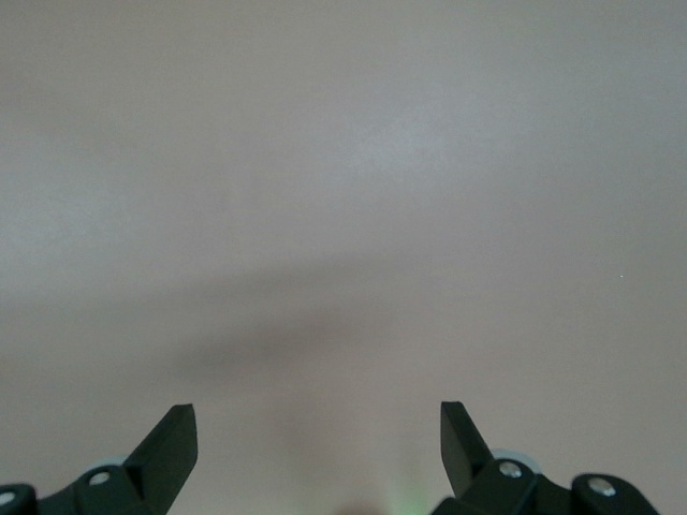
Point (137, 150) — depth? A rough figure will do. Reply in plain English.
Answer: I'd say 63 cm.
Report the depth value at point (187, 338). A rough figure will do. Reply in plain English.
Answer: Approximately 67 cm.
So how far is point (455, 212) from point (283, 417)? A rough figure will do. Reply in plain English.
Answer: About 43 cm, straight-line.
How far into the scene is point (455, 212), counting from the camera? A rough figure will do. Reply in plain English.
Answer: Maybe 63 cm.
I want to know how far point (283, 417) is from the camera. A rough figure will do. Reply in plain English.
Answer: Its depth is about 69 cm.
